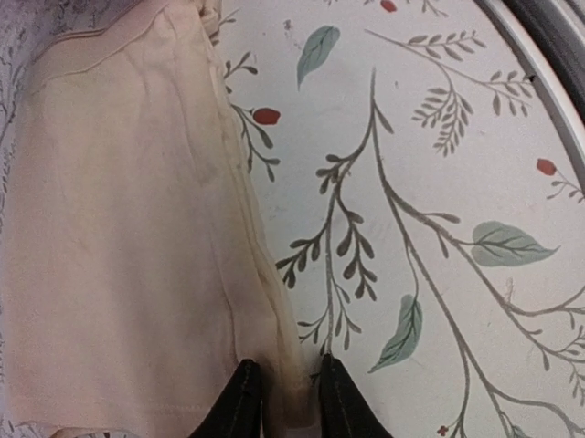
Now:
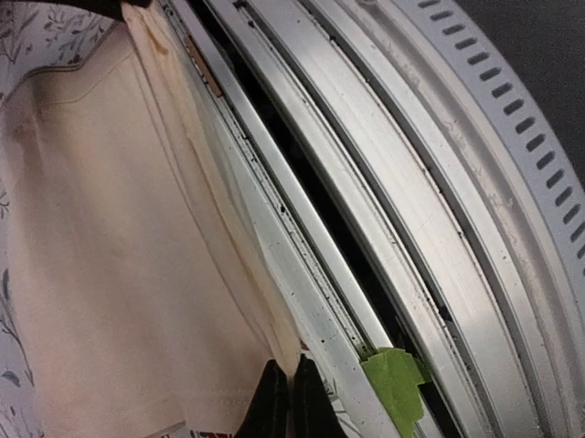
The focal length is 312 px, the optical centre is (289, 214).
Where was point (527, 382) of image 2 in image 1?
out of view
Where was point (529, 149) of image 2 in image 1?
out of view
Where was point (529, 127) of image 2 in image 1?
out of view
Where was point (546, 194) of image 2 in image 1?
out of view
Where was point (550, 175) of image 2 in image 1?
out of view
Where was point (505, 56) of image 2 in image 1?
out of view
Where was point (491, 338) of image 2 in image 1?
out of view
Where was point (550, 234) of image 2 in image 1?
out of view
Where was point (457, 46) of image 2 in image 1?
out of view
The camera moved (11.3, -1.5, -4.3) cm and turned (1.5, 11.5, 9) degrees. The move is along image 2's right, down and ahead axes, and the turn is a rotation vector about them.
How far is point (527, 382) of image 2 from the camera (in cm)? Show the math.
Same point in image 1: out of view, so can't triangulate
Estimated depth ~ 11.4 cm
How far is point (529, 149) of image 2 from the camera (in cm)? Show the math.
Same point in image 1: out of view, so can't triangulate
Estimated depth ~ 12.7 cm
